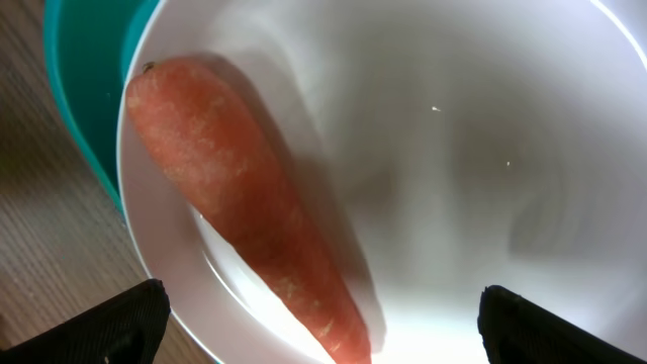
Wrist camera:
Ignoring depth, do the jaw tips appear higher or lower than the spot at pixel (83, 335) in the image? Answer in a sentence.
The jaw tips are higher in the image.
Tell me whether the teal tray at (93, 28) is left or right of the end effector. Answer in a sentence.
I'd say left.
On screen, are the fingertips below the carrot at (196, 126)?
Yes.
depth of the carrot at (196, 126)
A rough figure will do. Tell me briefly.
About 86 mm.
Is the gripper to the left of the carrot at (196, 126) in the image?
No.
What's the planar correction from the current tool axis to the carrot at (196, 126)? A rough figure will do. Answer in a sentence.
Move the gripper 33 mm to the left and 48 mm up.
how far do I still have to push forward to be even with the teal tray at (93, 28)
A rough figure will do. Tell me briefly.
51 mm more.
